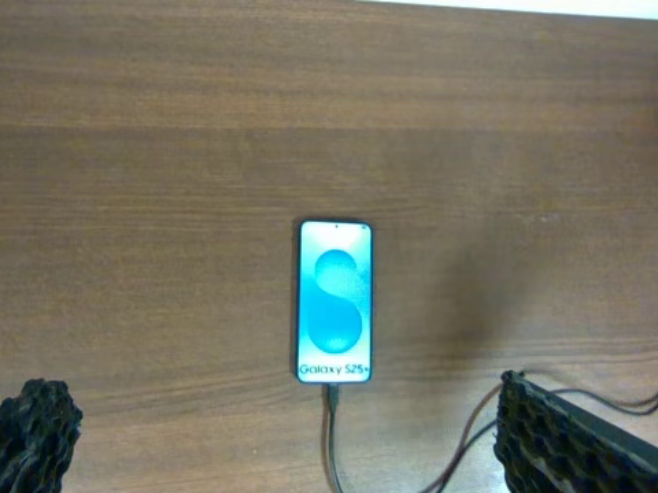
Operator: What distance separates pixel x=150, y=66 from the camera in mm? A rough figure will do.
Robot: 428 mm
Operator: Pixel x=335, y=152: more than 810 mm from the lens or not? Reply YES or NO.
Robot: NO
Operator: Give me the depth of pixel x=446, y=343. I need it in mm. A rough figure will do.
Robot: 479 mm
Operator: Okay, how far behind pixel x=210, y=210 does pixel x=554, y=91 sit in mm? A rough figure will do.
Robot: 123 mm
